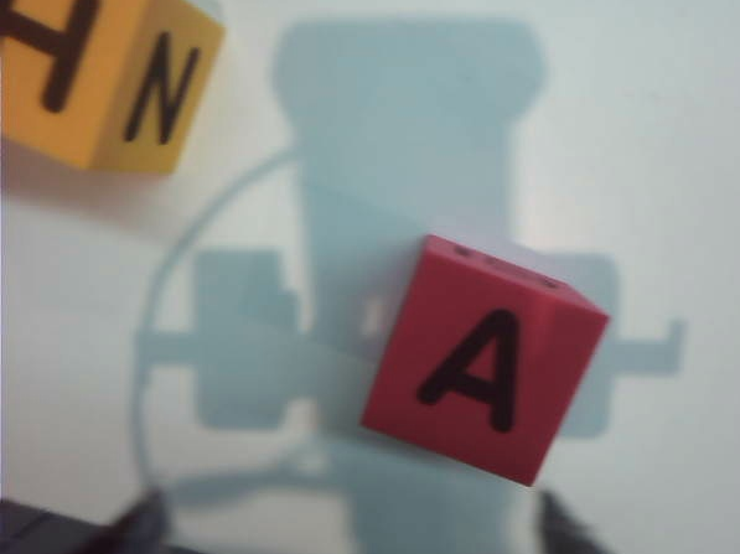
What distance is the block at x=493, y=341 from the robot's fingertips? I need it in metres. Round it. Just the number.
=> 0.07
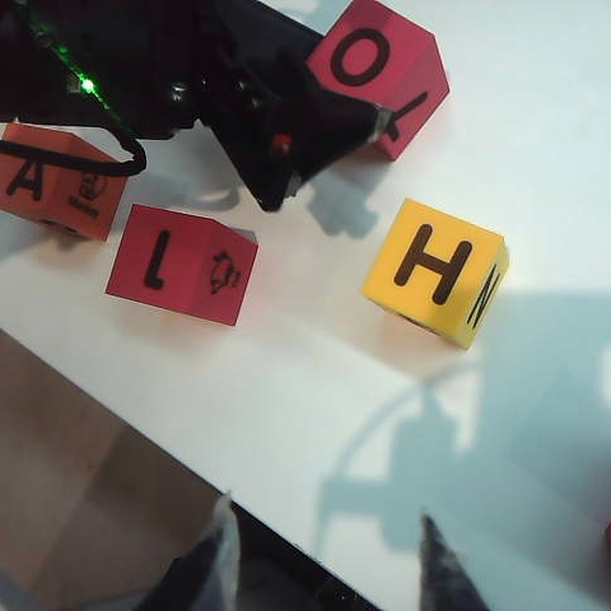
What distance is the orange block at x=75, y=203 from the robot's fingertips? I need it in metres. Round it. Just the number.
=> 0.32
